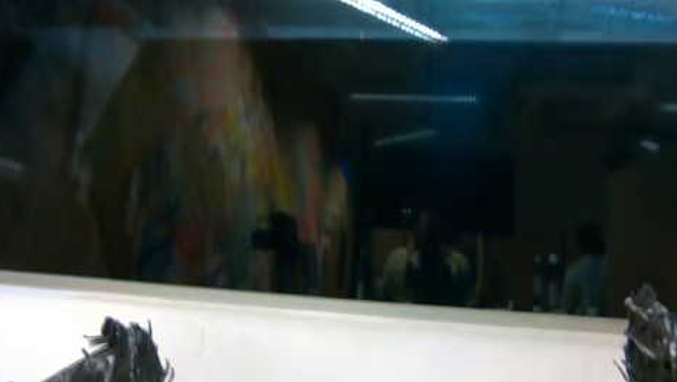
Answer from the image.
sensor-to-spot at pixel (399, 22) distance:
67 cm
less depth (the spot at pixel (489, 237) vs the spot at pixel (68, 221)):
the spot at pixel (489, 237)
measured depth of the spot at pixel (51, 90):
82 cm
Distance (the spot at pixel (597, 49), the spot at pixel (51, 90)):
86 cm
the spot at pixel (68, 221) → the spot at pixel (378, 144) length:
52 cm
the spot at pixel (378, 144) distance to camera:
69 cm
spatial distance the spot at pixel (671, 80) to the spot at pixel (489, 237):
33 cm
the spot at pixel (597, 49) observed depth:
63 cm
